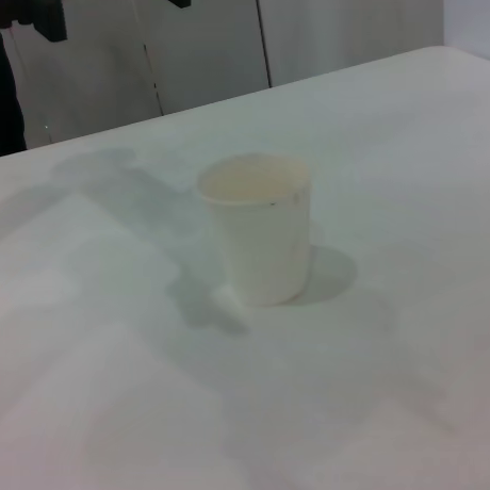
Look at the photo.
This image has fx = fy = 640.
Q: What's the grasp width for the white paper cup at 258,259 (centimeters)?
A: around 6 centimeters
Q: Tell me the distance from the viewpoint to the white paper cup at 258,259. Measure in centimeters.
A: around 40 centimeters
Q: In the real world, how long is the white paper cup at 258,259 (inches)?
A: around 4 inches
